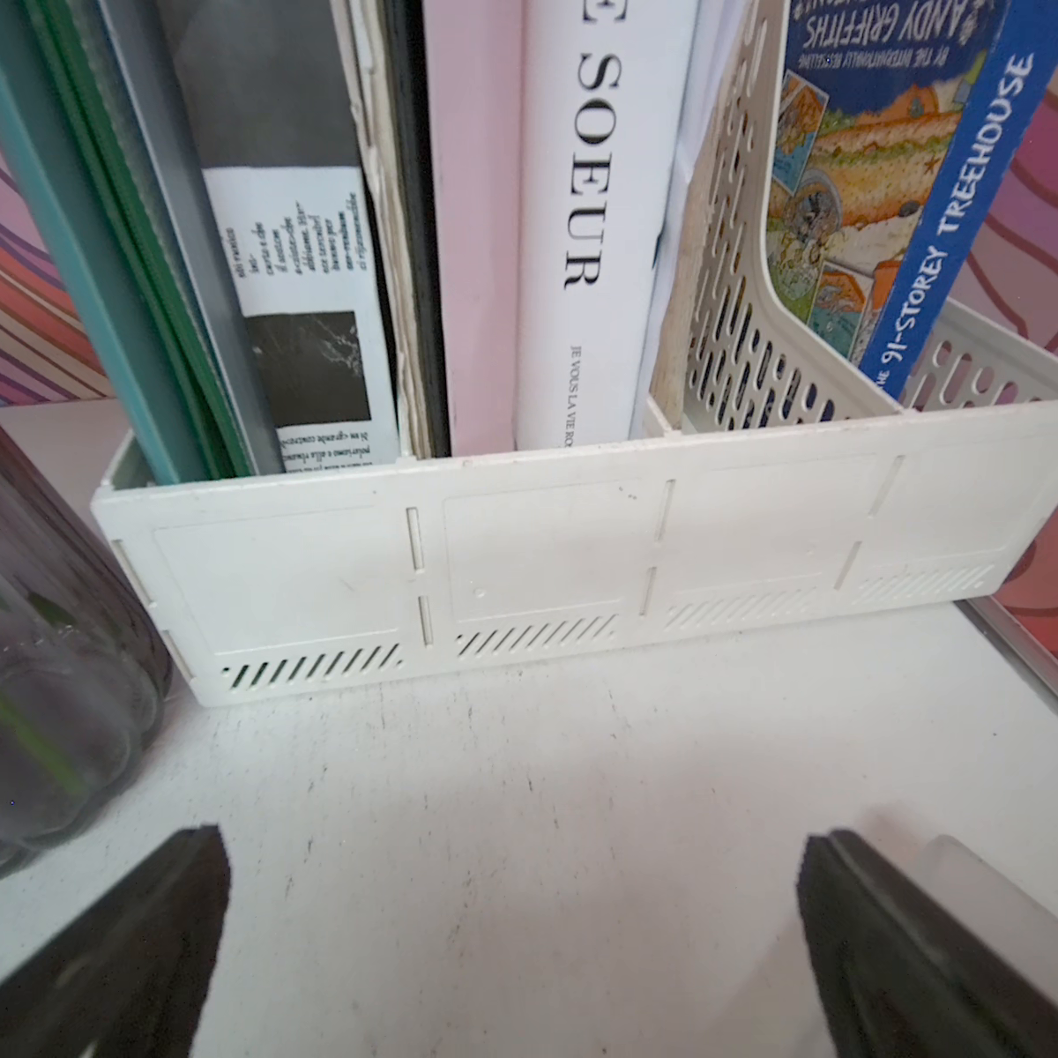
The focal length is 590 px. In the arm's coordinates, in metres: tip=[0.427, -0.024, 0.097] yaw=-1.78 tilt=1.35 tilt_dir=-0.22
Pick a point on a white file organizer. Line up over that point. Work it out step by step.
White file organizer: at (368, 575)
Going straight down, the gripper lands at: (513, 1025)
Offset right in the picture ≈ -0.050 m
Offset up in the picture ≈ 0.097 m
Picture right, in the arm's axes = (cos(yaw), sin(yaw)) = (cos(-1.78), sin(-1.78)) = (-0.208, -0.978)
Picture up, in the arm's axes = (-sin(yaw), cos(yaw)) = (0.978, -0.208)
Move = offset right × picture right + offset up × picture up = -0.050 × (-0.208, -0.978) + 0.097 × (0.978, -0.208) = (0.105, 0.029) m
New position = tip + move = (0.427, -0.024) + (0.105, 0.029) = (0.532, 0.005) m
Distance to move = √(0.105² + 0.029²) = 0.109 m
Lined up before moving (within 0.02 m)? 0.109 ≥ 0.02, so no
